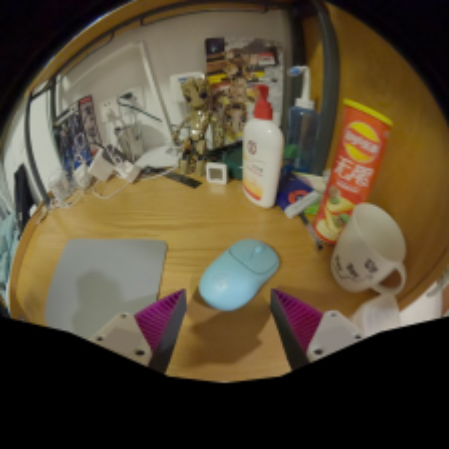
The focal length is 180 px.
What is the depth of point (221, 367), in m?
0.139
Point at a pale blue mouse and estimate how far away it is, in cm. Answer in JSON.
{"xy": [233, 279], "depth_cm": 18.5}
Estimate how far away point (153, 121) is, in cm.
44.7
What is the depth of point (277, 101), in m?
0.356
